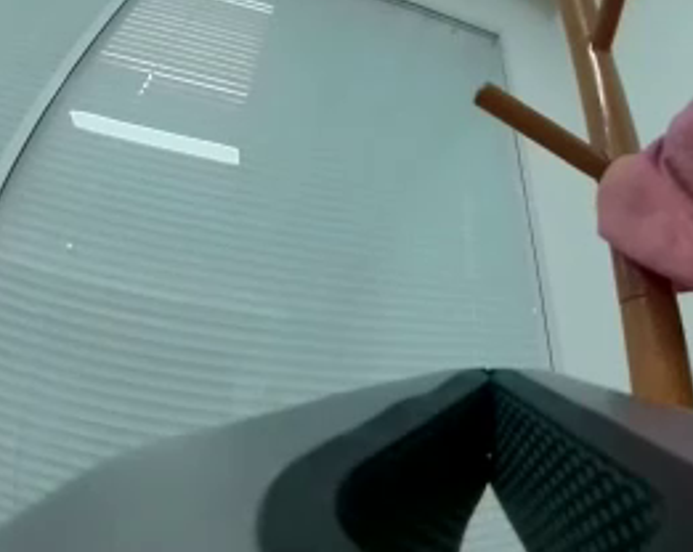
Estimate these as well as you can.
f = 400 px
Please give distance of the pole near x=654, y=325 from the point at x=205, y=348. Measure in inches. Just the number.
23.9
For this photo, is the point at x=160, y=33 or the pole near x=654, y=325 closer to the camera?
pole near x=654, y=325
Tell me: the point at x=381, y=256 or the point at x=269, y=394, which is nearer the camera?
point at x=269, y=394
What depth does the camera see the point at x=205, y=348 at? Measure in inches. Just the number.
25.1
